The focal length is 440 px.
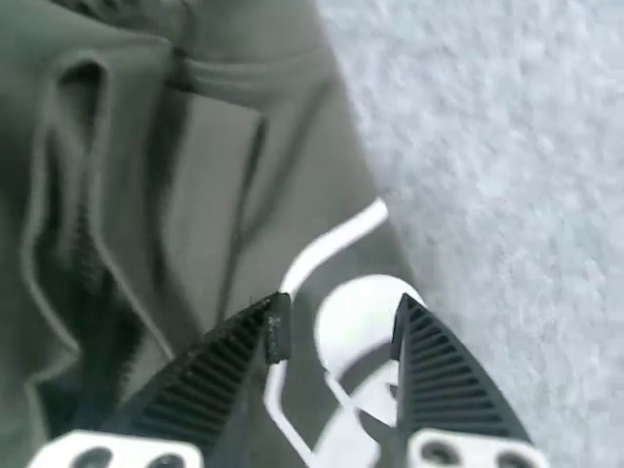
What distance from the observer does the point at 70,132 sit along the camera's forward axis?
0.111 meters

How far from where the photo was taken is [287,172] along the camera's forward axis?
12.7 cm

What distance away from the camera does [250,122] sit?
0.404ft

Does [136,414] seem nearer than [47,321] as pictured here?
Yes

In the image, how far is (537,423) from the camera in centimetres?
18.0

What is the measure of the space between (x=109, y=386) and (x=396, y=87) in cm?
12.4

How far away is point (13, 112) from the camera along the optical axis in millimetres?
109

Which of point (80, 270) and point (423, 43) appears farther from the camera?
point (423, 43)

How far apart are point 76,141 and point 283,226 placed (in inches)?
2.26

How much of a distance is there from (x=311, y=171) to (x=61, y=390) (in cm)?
8.9

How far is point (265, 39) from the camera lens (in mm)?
125

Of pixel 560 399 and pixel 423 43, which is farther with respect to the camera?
pixel 560 399

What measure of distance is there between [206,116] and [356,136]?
4.6cm

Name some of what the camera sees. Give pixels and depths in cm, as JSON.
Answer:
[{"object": "dark shirt", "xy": [146, 195], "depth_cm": 11.9}]

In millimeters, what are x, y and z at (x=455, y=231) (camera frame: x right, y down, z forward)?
(48, -1, 158)

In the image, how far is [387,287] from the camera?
13.4 cm

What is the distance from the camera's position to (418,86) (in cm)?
14.8

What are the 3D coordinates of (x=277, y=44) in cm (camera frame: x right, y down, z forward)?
(-1.3, -5.4, 12.6)
